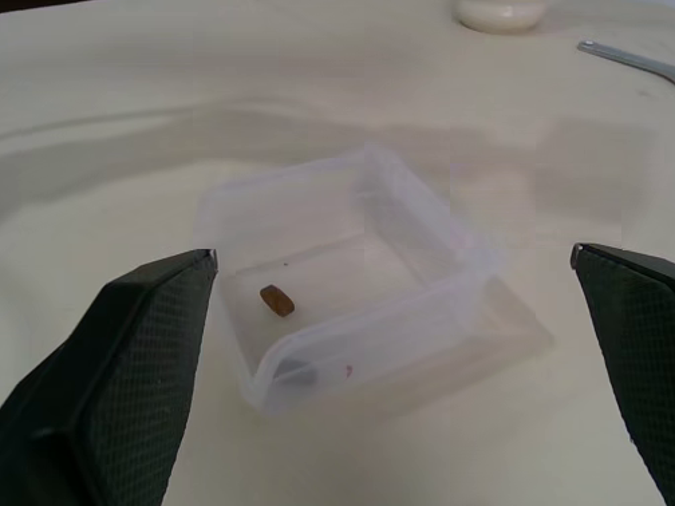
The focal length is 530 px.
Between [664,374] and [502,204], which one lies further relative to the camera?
[502,204]

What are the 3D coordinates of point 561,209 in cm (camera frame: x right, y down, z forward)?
(12.8, -2.5, 29.5)

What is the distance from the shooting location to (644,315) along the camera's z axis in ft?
0.26

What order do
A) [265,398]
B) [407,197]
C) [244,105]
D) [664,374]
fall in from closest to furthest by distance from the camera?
[664,374] → [265,398] → [407,197] → [244,105]

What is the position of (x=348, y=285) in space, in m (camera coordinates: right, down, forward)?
(0.005, 0.015, 0.250)

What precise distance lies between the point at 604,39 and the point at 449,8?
17.8 centimetres

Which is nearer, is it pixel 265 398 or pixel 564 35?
pixel 265 398

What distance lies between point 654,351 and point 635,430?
14 millimetres

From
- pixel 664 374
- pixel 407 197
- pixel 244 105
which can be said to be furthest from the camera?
pixel 244 105

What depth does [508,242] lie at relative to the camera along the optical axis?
27.1 centimetres

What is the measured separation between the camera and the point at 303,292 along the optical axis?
0.25m

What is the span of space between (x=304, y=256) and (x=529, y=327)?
0.364ft

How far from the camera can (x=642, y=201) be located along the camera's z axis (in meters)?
0.30

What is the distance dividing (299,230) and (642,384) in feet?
0.66

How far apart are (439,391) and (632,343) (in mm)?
128

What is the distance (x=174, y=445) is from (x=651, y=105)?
0.44 meters

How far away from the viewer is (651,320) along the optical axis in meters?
0.08

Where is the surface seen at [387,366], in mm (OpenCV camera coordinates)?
(20, 44, 211)

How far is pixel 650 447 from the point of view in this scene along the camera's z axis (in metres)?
0.08

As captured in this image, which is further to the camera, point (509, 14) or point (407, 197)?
point (509, 14)

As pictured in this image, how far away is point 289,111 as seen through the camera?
39.1cm

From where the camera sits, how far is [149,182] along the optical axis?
0.32 m

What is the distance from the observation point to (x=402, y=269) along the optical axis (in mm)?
257
